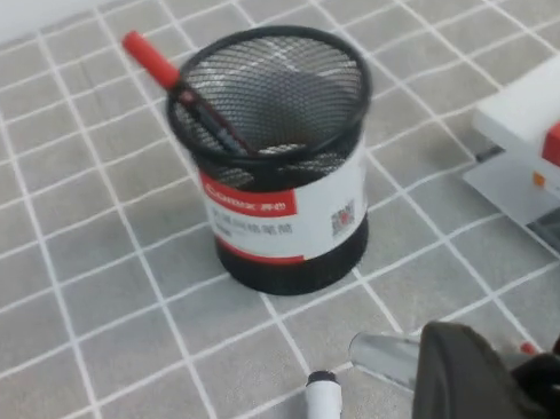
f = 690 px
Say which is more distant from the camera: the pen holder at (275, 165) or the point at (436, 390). the pen holder at (275, 165)
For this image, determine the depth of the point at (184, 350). ~13.4 in
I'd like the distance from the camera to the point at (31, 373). ~13.5 in
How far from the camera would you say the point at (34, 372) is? ~13.5 in
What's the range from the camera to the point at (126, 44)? ~11.5 in
